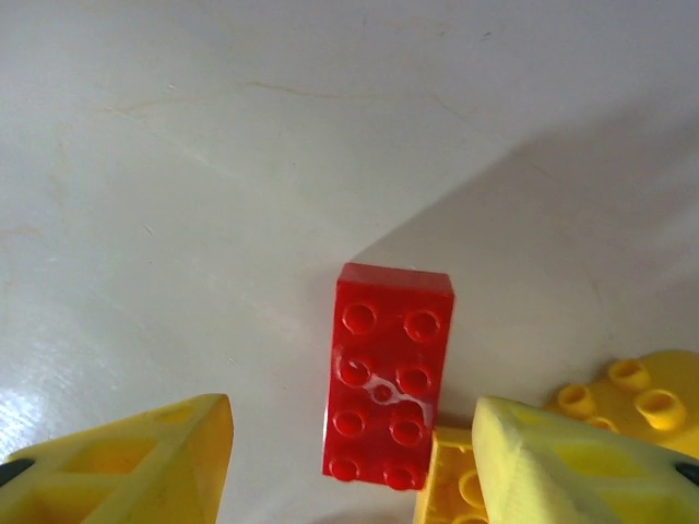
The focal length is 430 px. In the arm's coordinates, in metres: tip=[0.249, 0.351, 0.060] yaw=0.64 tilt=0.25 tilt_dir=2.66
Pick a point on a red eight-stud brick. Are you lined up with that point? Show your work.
Red eight-stud brick: at (387, 378)
Spot straight below the gripper: (361, 368)
Offset right in the picture ≈ 0.007 m
Offset up in the picture ≈ -0.003 m
Picture right, in the arm's axes = (cos(yaw), sin(yaw)) = (cos(0.64), sin(0.64)) = (0.802, 0.597)
Picture up, in the arm's axes = (-sin(yaw), cos(yaw)) = (-0.597, 0.802)
Move = offset right × picture right + offset up × picture up = 0.007 × (0.802, 0.597) + (-0.003) × (-0.597, 0.802) = (0.007, 0.002) m
Target = tip + move = (0.249, 0.351) + (0.007, 0.002) = (0.256, 0.353) m
Length of the move = √(0.007² + 0.002²) = 0.007 m
Lined up (within 0.02 m)? 0.007 < 0.02, so yes
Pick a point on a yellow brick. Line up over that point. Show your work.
Yellow brick: at (452, 483)
Spot straight below the gripper: (361, 368)
Offset right in the picture ≈ 0.026 m
Offset up in the picture ≈ -0.036 m
Picture right, in the arm's axes = (cos(yaw), sin(yaw)) = (cos(0.64), sin(0.64)) = (0.802, 0.597)
Picture up, in the arm's axes = (-sin(yaw), cos(yaw)) = (-0.597, 0.802)
Move = offset right × picture right + offset up × picture up = 0.026 × (0.802, 0.597) + (-0.036) × (-0.597, 0.802) = (0.042, -0.013) m
Target = tip + move = (0.249, 0.351) + (0.042, -0.013) = (0.291, 0.338) m
Length of the move = √(0.042² + (-0.013)²) = 0.044 m
Lined up to begin with (within 0.02 m)? 0.044 ≥ 0.02, so no
